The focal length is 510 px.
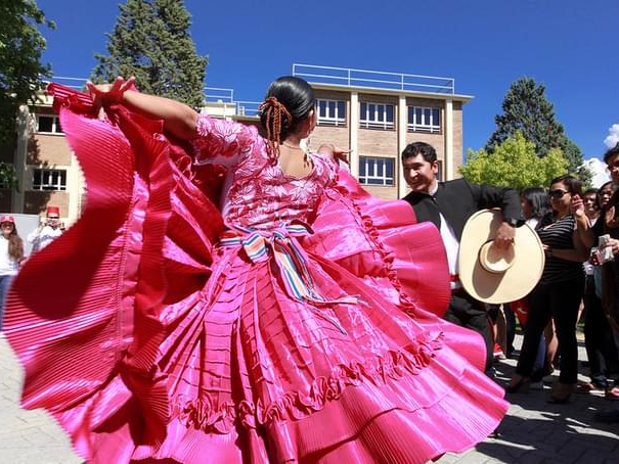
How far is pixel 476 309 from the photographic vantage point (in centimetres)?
382

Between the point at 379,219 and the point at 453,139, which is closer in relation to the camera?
the point at 379,219

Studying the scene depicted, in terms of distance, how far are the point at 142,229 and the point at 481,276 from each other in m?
2.73

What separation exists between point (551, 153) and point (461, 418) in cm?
3461

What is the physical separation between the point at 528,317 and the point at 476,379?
3406 millimetres

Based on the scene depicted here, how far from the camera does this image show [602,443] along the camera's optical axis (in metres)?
3.69

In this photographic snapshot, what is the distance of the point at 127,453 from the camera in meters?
1.71

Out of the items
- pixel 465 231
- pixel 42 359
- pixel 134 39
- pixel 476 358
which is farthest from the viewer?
pixel 134 39

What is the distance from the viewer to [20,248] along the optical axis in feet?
26.8

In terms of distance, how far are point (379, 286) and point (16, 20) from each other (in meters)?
20.2

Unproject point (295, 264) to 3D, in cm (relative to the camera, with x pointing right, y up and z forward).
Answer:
(-6, -13, 210)

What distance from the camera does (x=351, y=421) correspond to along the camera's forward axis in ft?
5.39

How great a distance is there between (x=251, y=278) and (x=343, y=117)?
3122 centimetres

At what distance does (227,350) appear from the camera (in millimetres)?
1864

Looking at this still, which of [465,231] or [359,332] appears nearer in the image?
[359,332]

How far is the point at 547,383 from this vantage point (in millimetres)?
5656

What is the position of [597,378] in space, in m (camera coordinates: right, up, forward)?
(3.03, -1.54, 5.38)

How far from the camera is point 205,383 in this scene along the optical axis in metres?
1.80

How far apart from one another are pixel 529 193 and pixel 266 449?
513 centimetres

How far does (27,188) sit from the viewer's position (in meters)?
26.8

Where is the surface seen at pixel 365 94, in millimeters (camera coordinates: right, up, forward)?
(3593, 8789, 32676)

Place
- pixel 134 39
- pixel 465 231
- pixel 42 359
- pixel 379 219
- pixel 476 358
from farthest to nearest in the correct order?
pixel 134 39 → pixel 465 231 → pixel 379 219 → pixel 476 358 → pixel 42 359

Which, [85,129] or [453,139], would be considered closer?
[85,129]
